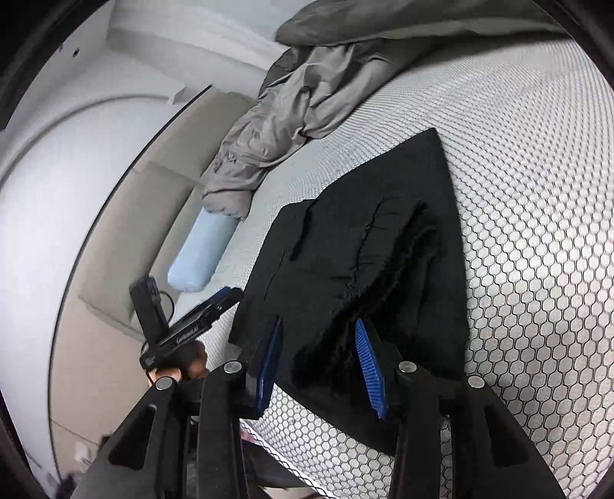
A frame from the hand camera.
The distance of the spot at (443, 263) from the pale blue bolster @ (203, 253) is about 967mm.
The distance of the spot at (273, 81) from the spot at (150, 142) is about 967mm.
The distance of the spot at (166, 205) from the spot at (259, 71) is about 1257mm.
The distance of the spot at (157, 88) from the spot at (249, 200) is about 1592mm.
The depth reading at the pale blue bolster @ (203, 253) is 952mm.
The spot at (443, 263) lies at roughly 172mm from the camera.
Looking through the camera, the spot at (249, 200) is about 1002mm away.
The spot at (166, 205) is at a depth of 1230mm.
